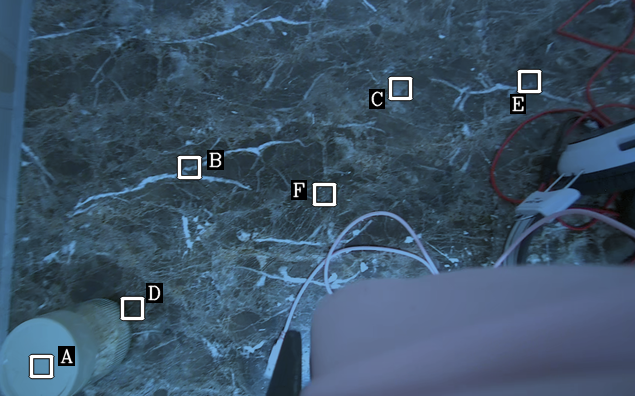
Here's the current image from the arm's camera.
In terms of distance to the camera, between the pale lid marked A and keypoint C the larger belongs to keypoint C.
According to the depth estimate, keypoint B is 0.317 m from the camera.
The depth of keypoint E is 0.333 m.
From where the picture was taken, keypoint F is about 0.313 m away.
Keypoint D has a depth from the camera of 0.295 m.
